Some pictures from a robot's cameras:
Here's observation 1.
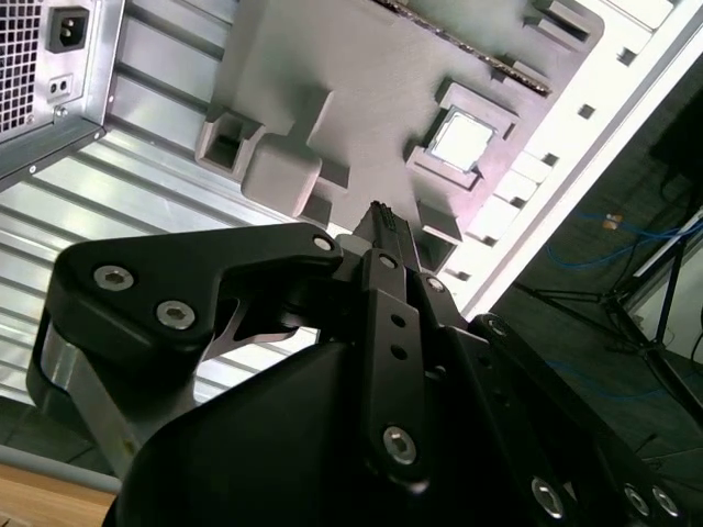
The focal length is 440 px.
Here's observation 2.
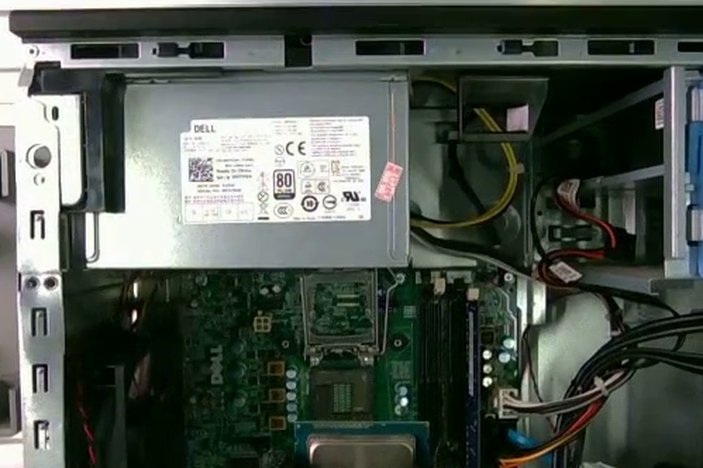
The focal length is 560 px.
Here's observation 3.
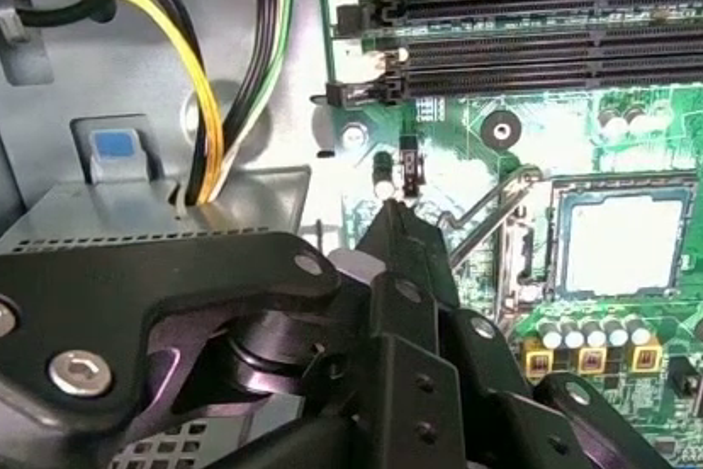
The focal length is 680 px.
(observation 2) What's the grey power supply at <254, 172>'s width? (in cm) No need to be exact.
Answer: The real-world width of the grey power supply at <254, 172> is close to 8 centimeters.
